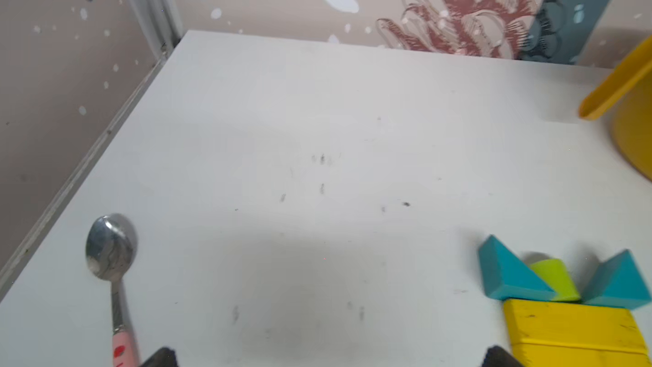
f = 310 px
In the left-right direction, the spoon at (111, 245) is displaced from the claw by 17.6 cm to the left.
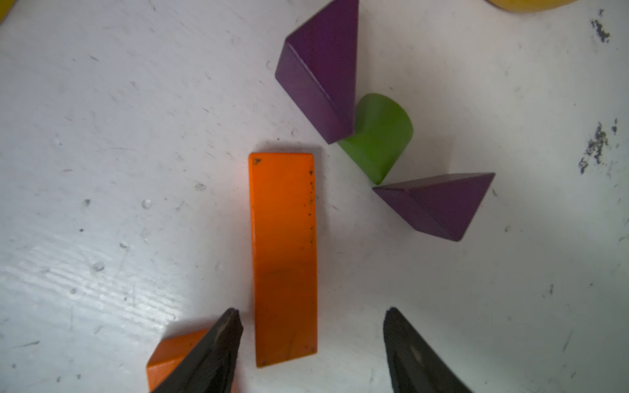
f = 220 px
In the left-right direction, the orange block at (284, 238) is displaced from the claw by 1.3 cm to the left.
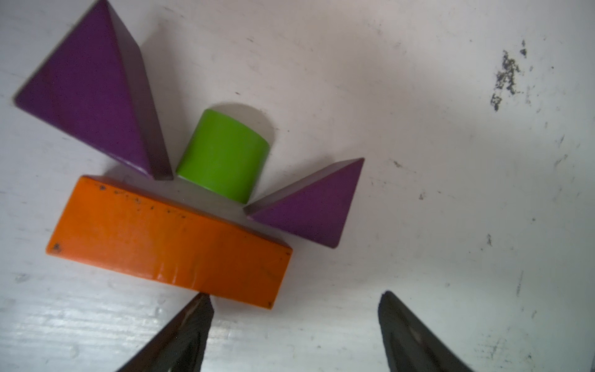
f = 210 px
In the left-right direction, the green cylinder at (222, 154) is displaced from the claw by 3.2 cm to the left.
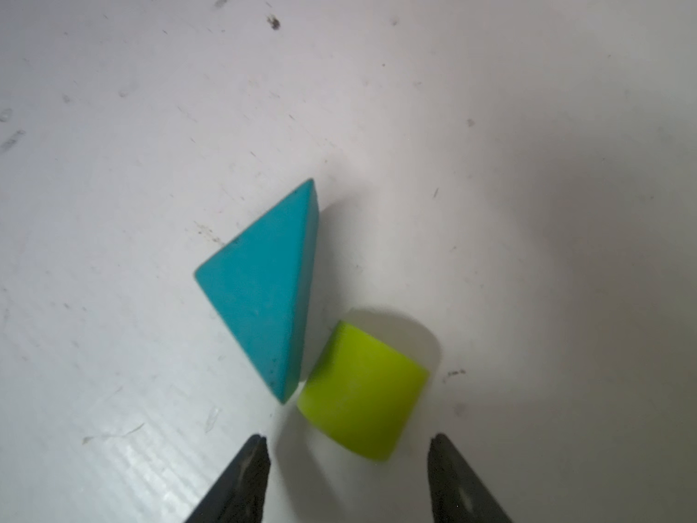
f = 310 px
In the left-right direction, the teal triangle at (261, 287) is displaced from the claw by 2.3 cm to the left.
